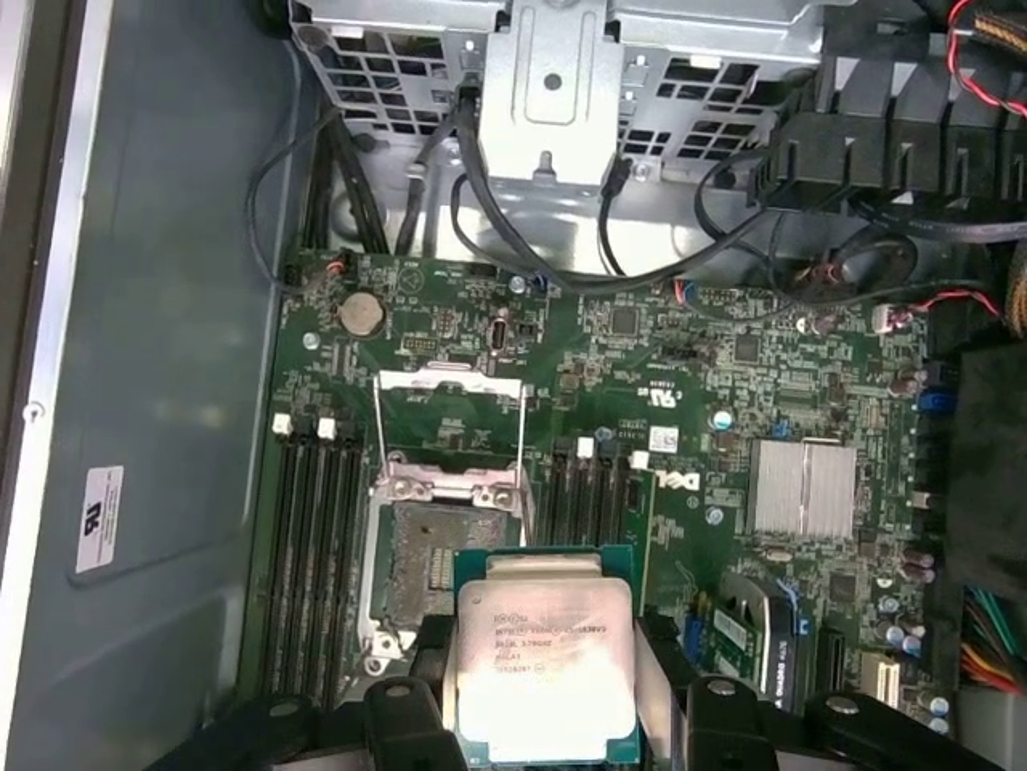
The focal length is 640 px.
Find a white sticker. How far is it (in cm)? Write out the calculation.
Location: (98, 518)
Endpoints: (93, 569), (105, 467)
Span in the image = √((105 − 93)² + (569 − 467)²) = 103 px
True span ≈ 3.0 cm
Distance from the camera = focal length × true span / span in the image = 640 × 3.0 / 103 = 18.6 cm
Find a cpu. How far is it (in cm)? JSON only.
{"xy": [539, 641], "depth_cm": 15.5}
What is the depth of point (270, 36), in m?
0.266
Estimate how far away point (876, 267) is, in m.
0.307
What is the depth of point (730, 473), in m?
0.294
